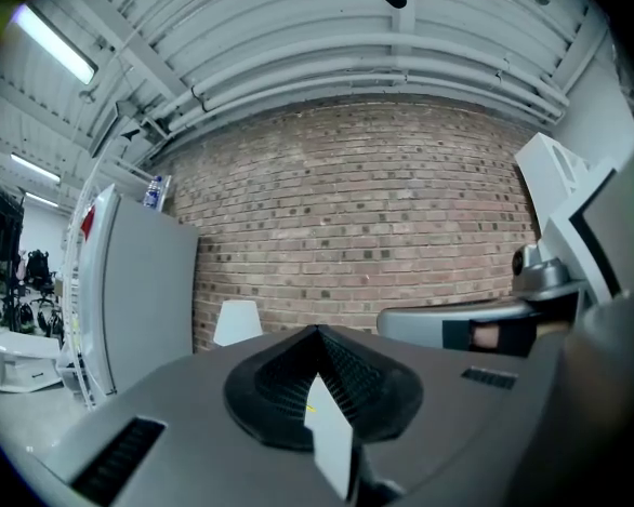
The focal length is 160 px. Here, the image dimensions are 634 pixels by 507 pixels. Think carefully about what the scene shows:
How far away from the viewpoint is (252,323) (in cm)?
63.1

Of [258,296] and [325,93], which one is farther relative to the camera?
[325,93]

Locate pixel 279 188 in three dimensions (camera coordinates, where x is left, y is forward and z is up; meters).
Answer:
(0.209, 0.861, 0.363)

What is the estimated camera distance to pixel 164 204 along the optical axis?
1.08 meters

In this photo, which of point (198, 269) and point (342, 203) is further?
point (198, 269)

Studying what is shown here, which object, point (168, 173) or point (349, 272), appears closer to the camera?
point (349, 272)

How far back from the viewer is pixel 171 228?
66.1 centimetres

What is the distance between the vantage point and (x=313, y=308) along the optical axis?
2.398 ft

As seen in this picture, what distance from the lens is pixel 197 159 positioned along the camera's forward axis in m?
1.08

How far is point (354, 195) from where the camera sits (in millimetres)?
775

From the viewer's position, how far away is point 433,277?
0.65 metres

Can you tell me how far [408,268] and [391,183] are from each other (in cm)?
43.1

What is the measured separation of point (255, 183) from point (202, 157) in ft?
2.35

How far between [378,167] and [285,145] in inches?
23.41

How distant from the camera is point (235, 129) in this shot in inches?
41.35

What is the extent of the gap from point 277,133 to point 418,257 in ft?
3.77

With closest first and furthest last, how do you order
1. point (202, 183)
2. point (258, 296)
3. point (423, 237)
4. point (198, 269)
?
point (423, 237)
point (258, 296)
point (198, 269)
point (202, 183)

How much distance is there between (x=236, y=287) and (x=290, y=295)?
1.027ft

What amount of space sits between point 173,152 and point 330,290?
2073mm

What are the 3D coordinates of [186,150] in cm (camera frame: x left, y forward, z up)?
(126.8, 115.8, 98.7)

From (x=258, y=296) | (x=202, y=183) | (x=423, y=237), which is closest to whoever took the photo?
(x=423, y=237)

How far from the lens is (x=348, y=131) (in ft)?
2.76

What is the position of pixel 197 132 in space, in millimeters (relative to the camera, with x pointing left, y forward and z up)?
(1216, 1185, 1221)
